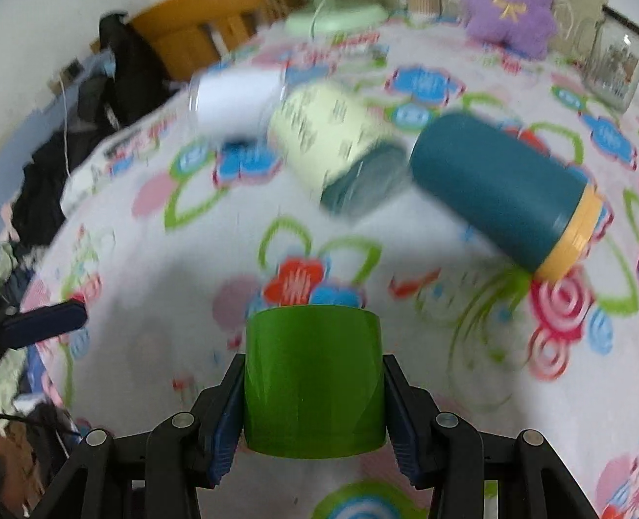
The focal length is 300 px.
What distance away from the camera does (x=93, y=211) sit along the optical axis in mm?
270

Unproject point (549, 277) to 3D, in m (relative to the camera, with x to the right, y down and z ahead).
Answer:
(0.119, 0.006, 0.123)

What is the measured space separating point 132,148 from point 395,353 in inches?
14.75

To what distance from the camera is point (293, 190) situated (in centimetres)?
21.2

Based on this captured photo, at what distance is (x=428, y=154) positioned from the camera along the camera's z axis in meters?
0.152

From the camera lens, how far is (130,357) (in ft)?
0.571

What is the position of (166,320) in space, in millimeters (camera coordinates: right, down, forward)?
(-103, 39, 182)

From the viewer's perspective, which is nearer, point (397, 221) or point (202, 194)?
point (397, 221)

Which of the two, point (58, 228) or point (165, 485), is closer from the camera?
point (165, 485)

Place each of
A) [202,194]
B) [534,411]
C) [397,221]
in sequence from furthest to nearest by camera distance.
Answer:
[202,194] > [397,221] > [534,411]

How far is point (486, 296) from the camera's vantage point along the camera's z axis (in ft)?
0.489

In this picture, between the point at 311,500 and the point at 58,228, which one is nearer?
the point at 311,500

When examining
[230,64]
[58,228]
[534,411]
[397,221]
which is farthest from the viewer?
[58,228]

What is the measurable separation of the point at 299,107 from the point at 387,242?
3.68 inches

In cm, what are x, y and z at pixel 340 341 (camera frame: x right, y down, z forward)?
(0.6, 2.4, 8.5)

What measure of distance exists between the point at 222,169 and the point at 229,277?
0.108m

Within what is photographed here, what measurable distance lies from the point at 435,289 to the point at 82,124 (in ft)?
3.827

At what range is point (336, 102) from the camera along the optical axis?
14.9 cm

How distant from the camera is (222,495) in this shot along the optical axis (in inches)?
4.81

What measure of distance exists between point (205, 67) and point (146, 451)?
94.9 centimetres

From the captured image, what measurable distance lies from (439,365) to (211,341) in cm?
13.1

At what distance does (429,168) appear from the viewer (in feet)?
0.511

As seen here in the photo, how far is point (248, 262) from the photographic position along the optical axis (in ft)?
0.623
